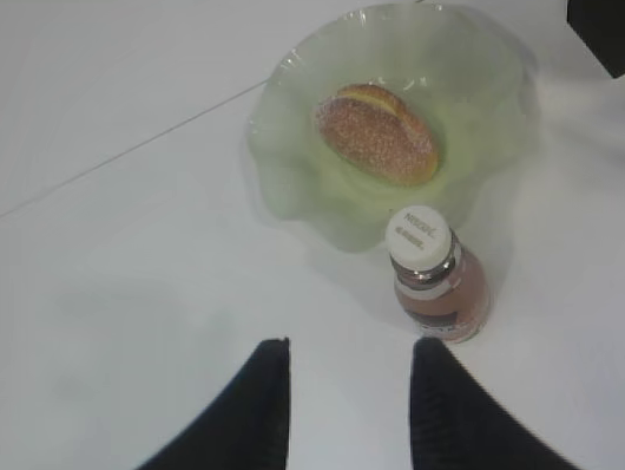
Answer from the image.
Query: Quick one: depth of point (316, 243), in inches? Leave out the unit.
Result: 19.2
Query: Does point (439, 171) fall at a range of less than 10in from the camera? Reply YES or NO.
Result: NO
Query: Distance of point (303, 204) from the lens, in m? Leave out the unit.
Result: 0.457
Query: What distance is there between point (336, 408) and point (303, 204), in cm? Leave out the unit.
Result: 15.6
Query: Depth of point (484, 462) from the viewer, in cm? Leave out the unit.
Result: 7.5
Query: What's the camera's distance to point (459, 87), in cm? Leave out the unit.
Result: 47.5
